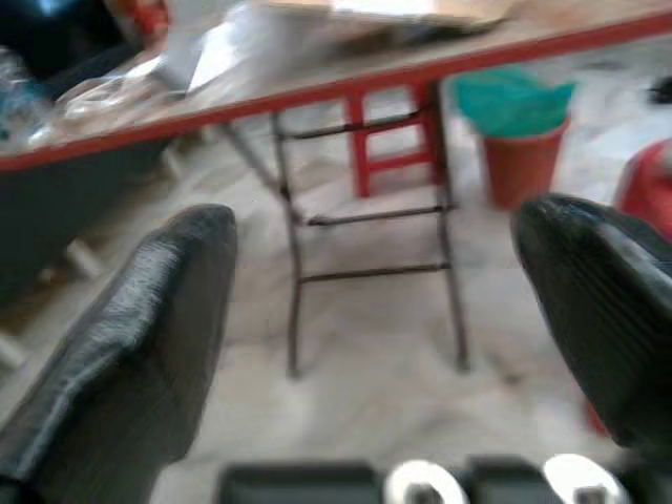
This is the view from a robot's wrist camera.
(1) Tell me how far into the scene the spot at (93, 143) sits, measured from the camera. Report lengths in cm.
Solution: 58.4 centimeters
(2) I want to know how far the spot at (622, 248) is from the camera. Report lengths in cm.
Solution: 6.5 centimeters
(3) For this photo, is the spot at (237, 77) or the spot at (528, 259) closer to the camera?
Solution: the spot at (528, 259)
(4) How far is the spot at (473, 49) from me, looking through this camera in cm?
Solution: 45.1 centimeters
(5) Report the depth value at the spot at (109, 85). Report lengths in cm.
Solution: 72.4 centimeters
